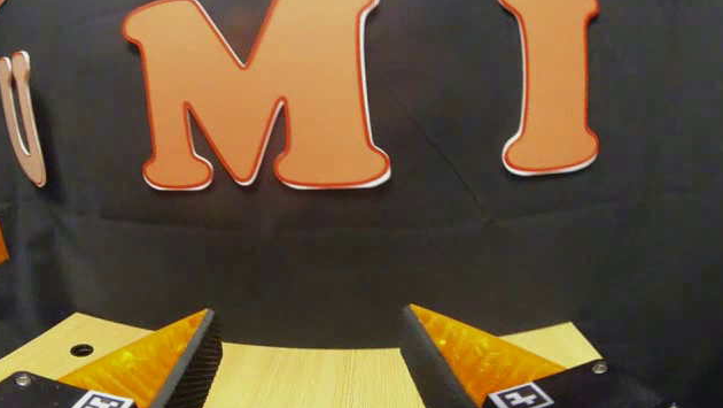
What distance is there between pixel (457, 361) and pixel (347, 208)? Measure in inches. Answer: The distance from pixel (457, 361) to pixel (347, 208) is 15.9 inches.
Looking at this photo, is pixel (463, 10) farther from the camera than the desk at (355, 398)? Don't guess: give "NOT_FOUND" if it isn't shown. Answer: No
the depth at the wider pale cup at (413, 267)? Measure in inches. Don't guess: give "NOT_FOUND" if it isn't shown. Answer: NOT_FOUND
